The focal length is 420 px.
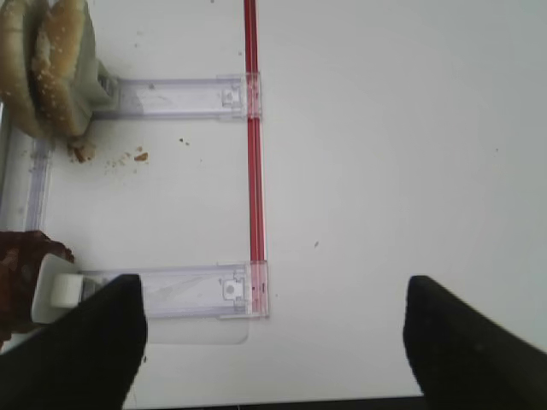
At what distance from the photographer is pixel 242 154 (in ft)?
1.08

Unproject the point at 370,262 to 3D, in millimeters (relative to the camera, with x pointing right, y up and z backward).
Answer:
(70, -52, -309)

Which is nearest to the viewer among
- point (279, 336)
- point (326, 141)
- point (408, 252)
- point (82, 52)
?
point (82, 52)

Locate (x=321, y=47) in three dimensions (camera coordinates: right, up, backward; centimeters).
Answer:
(4.0, 12.5, -36.1)

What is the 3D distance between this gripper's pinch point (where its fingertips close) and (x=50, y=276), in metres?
0.18

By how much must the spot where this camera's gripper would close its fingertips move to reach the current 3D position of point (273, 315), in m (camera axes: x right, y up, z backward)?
(-0.002, -0.054, -0.175)

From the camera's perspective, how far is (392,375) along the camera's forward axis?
0.939ft

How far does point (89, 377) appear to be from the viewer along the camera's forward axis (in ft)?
0.29

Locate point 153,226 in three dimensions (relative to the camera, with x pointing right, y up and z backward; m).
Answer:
(-0.091, -0.026, -0.310)

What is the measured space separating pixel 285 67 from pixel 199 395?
25.9cm

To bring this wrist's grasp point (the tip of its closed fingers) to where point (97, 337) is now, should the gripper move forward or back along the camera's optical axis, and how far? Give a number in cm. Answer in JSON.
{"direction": "back", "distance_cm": 2.8}

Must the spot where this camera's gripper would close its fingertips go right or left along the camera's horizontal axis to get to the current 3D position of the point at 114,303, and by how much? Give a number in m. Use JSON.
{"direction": "left", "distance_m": 0.038}

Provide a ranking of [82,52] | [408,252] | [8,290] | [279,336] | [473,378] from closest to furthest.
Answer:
[473,378]
[8,290]
[82,52]
[279,336]
[408,252]

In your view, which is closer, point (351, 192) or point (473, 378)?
point (473, 378)

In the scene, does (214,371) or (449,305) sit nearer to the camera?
(449,305)

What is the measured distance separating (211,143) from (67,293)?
0.15m

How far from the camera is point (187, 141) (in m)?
0.33

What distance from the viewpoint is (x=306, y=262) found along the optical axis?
30.7 centimetres

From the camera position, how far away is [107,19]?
35.9 cm

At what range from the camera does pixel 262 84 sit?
0.35 m

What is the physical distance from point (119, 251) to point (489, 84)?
32.8 cm

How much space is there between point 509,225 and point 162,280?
263 mm

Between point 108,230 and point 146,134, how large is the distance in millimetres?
80

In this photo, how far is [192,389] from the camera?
10.94 inches

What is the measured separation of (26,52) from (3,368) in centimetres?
23.7

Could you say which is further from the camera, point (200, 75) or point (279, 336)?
point (200, 75)

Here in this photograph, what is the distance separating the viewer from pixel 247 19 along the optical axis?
365 mm
